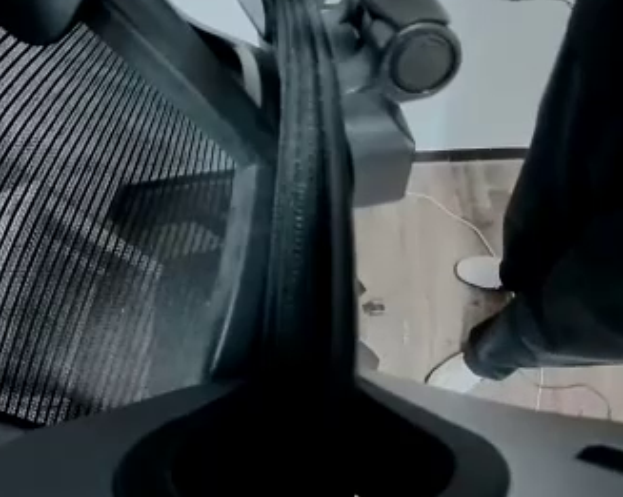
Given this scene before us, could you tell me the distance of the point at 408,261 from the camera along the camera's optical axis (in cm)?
112.2

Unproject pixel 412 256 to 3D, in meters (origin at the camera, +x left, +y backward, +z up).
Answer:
(-0.409, -1.129, -0.031)

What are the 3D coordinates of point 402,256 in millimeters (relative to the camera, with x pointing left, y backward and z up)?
(-371, -1137, -31)

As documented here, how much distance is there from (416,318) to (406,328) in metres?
0.051

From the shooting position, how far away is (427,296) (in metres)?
1.047

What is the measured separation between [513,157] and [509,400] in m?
1.059

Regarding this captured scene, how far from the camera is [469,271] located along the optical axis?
3.290 feet

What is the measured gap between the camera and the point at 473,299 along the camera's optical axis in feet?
3.273

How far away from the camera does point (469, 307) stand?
3.247 feet

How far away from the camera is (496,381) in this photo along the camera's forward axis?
0.859 meters

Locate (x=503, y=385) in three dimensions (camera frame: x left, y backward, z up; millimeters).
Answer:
(-675, -849, -484)

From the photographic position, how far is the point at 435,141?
1.182m

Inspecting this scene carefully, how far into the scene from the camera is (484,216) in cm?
111.8

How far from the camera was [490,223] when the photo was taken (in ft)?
3.599
